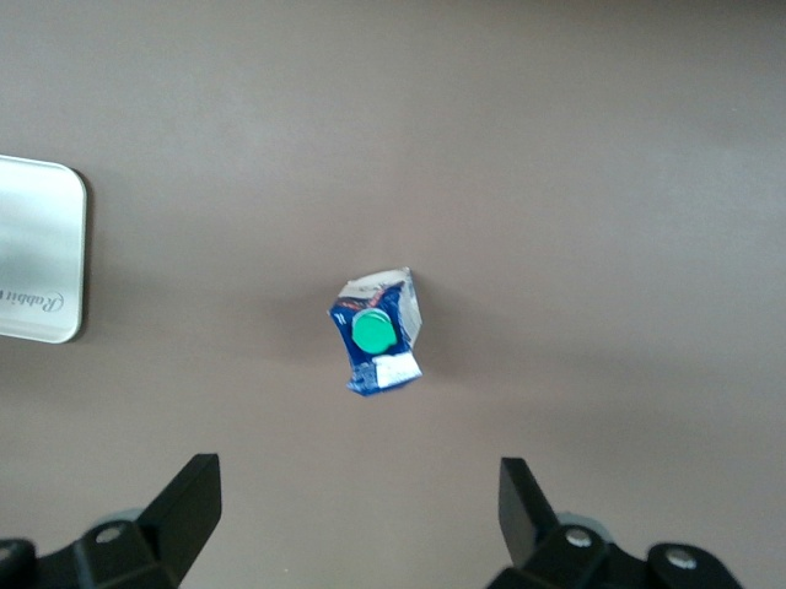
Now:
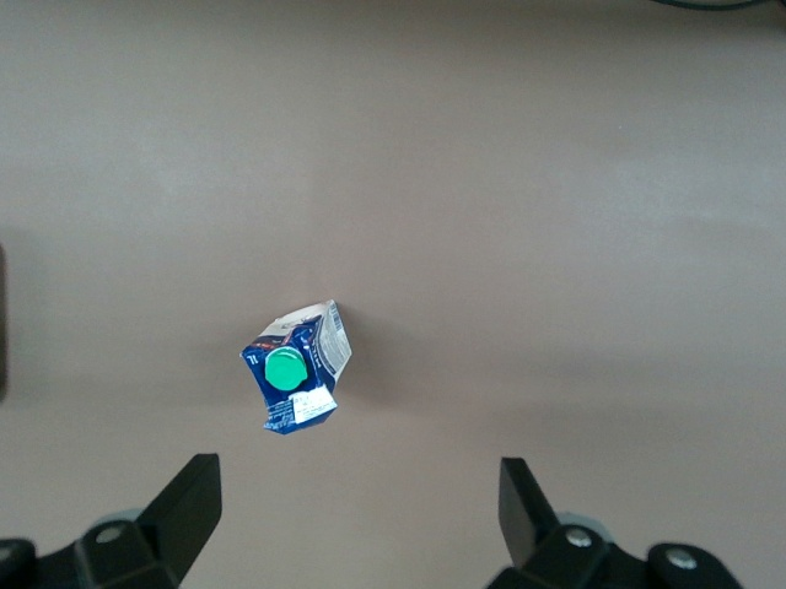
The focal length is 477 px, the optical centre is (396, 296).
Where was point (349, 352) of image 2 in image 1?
[420, 322]
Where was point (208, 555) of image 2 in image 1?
[261, 504]
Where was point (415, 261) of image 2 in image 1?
[496, 236]
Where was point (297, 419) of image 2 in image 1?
[380, 382]
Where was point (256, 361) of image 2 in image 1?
[344, 320]
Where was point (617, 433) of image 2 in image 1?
[686, 432]
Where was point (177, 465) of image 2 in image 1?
[240, 415]
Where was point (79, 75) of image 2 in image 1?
[176, 19]
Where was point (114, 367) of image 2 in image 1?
[188, 314]
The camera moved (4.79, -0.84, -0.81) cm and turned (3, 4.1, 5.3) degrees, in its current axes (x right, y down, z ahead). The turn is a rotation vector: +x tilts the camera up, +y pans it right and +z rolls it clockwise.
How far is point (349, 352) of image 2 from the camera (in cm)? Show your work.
Match in image 1: (420, 322)
Lens distortion: small
Corrected for the turn = (420, 322) rotated by (-3, -4.1, -5.3) degrees = (389, 346)
Shift in x = 389 - 349 = 40 px
Pixels from centre = 389 - 396 = -7 px
Depth = (focal length * move right - pixels from centre * move ahead) / shift = (477 * 4.79 - (-7) * (-0.81)) / 40 = (2284.83 - 5.67) / 40 = 2279.16 / 40 = 57.0 cm
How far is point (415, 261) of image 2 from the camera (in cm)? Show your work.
Match in image 1: (496, 236)
Lens distortion: small
Corrected for the turn = (496, 236) rotated by (-3, -4.1, -5.3) degrees = (456, 255)
Shift in x = 456 - 415 = 41 px
Pixels from centre = 456 - 396 = 60 px
Depth = (focal length * move right - pixels from centre * move ahead) / shift = (477 * 4.79 - 60 * (-0.81)) / 41 = (2284.83 - (-48.6)) / 41 = 2333.43 / 41 = 56.9 cm
